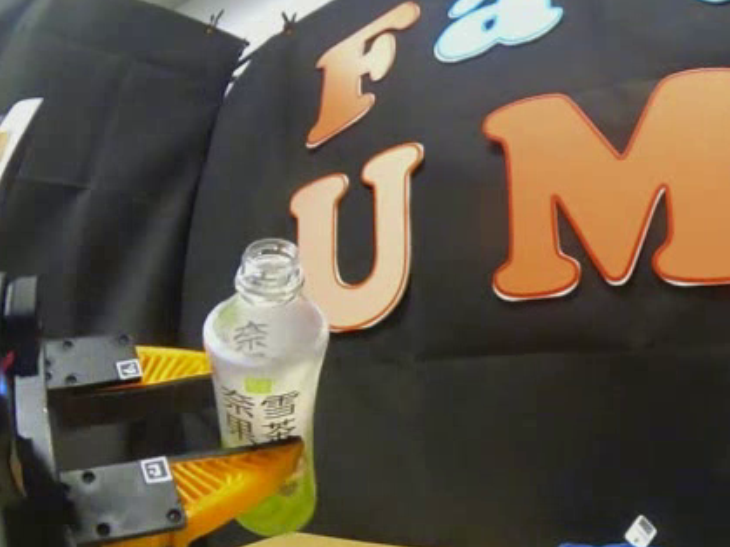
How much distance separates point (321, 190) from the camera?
1.018 m

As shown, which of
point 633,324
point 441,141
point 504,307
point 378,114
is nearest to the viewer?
point 633,324

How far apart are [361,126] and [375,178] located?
0.518 ft

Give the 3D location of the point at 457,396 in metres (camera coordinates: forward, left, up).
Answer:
(0.729, -0.123, -0.188)

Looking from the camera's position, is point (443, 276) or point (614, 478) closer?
point (614, 478)

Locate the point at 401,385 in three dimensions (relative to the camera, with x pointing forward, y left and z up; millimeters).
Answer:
(796, -52, -183)

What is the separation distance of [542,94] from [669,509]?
2.153 ft

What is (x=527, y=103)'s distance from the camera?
0.750 metres

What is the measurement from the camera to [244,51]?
62.23 inches

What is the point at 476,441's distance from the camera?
0.699m

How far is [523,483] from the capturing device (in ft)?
2.115

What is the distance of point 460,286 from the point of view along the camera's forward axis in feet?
2.477

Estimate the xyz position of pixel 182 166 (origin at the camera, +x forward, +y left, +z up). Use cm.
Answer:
(133.2, 47.1, 31.9)

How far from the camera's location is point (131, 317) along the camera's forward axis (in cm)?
112.9

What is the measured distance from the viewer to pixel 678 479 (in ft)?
1.692

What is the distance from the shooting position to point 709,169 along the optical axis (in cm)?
54.7

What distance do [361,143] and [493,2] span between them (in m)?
0.367

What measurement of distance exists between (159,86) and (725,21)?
4.256ft

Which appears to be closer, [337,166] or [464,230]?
[464,230]

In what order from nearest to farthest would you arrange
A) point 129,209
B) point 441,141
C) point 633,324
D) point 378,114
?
point 633,324
point 441,141
point 378,114
point 129,209

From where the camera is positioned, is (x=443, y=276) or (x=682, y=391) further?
(x=443, y=276)

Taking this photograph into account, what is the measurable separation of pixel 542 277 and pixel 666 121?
276 millimetres

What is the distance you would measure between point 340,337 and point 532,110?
1.581ft
